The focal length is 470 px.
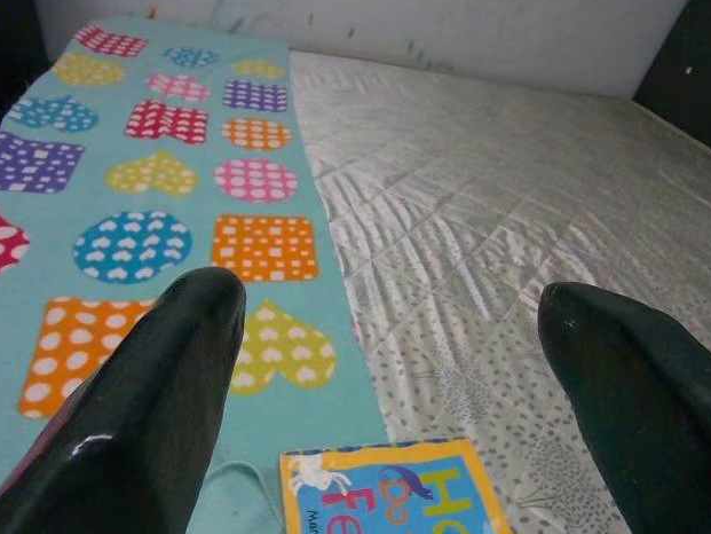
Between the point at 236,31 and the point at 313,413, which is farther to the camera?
the point at 236,31

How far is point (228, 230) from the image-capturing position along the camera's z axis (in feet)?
2.078

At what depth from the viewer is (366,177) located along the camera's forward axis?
2.693ft

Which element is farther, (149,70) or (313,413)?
(149,70)

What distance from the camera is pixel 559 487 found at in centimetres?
43.0

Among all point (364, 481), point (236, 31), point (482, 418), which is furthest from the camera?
point (236, 31)

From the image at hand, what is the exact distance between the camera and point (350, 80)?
119.6 cm

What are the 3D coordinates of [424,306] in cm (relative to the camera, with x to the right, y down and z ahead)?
(8.8, 5.0, 58.9)

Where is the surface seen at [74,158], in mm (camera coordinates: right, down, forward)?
(-413, -160, 692)

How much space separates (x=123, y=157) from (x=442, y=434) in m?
0.610

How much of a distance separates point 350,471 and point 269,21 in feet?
4.080

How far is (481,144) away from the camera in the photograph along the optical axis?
3.414ft

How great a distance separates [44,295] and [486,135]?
36.86 inches

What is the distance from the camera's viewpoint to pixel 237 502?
356 mm

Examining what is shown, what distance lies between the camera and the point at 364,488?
0.384 metres

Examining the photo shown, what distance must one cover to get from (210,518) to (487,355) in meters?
0.338

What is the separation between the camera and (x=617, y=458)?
2.97 inches

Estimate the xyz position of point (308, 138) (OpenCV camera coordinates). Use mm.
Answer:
(-89, -247, 895)

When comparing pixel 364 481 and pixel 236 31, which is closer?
pixel 364 481

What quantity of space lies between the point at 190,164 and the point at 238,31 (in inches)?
28.58

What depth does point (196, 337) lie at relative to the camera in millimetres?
74

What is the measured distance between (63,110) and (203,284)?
87.1 cm

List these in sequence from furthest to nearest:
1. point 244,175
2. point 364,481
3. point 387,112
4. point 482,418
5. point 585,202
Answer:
point 387,112 > point 585,202 > point 244,175 > point 482,418 > point 364,481
